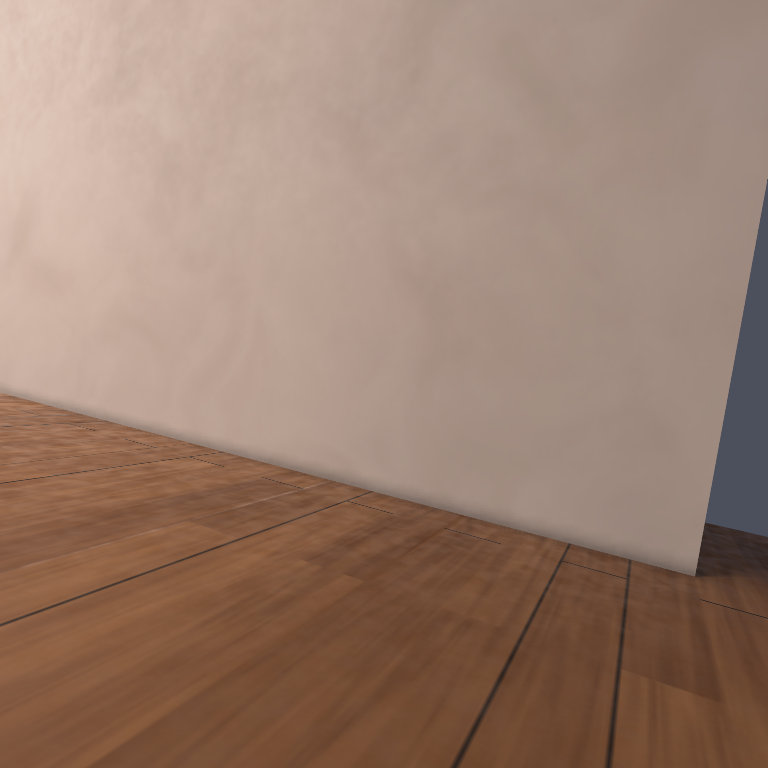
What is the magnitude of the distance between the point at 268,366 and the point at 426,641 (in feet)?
3.581

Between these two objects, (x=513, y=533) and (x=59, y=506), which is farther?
(x=513, y=533)

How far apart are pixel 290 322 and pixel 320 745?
126.4 cm

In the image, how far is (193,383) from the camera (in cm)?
182.4

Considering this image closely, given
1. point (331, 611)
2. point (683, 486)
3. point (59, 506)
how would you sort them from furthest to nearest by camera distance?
point (683, 486) > point (59, 506) > point (331, 611)

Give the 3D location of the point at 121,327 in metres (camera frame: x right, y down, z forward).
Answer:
(-0.904, -0.195, 1.963)

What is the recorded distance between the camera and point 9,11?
2247mm

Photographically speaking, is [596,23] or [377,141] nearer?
[596,23]

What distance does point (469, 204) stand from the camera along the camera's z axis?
4.749 ft

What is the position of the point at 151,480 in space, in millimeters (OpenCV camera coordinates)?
(-546, 226, 1337)

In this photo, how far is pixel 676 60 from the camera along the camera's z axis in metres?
1.254

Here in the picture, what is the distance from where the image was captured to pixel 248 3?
1752mm

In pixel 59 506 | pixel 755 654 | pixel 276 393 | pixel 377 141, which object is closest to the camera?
pixel 755 654

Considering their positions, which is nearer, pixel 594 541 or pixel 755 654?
pixel 755 654

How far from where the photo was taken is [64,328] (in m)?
2.086

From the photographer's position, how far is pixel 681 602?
3.472 ft

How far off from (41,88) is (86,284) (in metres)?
0.807

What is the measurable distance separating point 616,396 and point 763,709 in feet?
2.268

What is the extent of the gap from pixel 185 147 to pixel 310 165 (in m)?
0.496

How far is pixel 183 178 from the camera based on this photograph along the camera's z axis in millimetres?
1853

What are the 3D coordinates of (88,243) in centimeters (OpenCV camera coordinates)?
(-105.7, -50.3, 203.8)

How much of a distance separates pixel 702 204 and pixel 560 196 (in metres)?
0.301

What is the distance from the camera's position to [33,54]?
2.182 m
